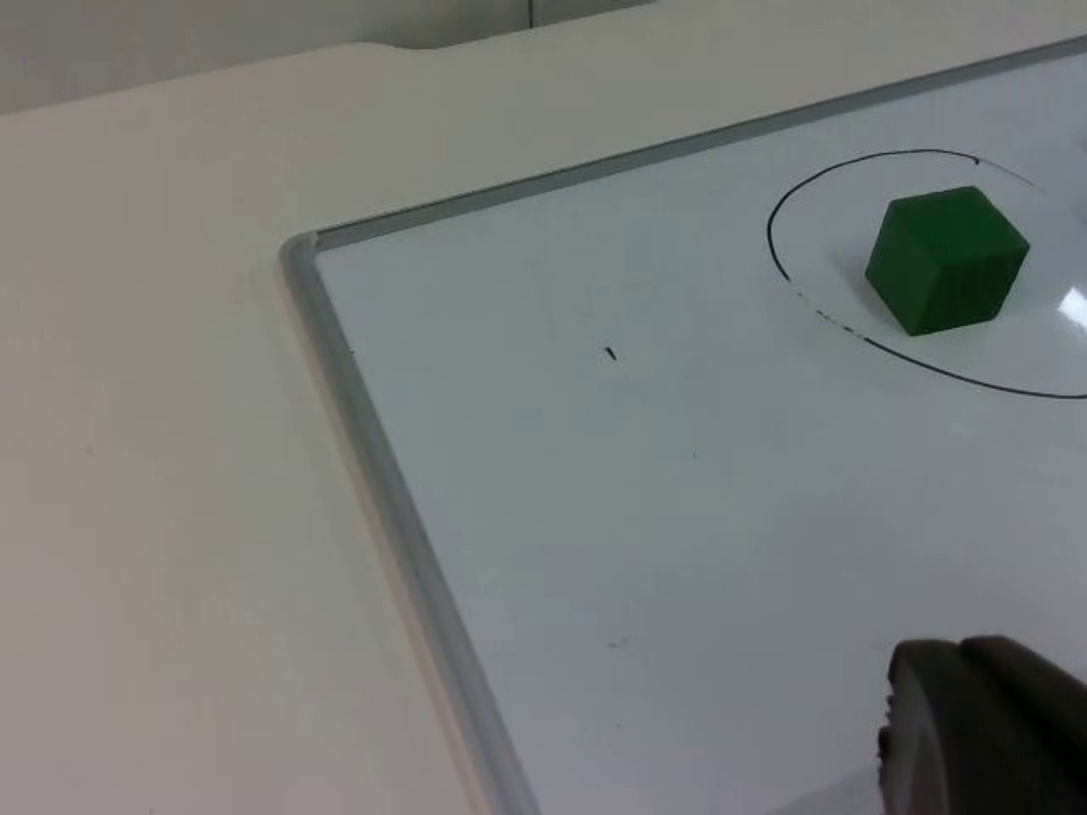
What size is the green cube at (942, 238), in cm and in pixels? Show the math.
Real size ≈ 6.7 cm
Opposite edges: (934, 192), (959, 324)
Size in pixels = √((959 − 934)² + (324 − 192)²) = 134 px
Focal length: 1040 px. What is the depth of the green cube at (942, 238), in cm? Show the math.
Depth = focal length × real size ÷ size in pixels = 1040 × 6.7 ÷ 134 = 52.0 cm
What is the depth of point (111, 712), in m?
0.400
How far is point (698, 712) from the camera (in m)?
0.399
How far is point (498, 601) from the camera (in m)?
0.431
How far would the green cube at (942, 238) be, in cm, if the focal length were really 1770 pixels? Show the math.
Depth = focal length × real size ÷ size in pixels = 1770 × 6.7 ÷ 134 = 88.5 cm
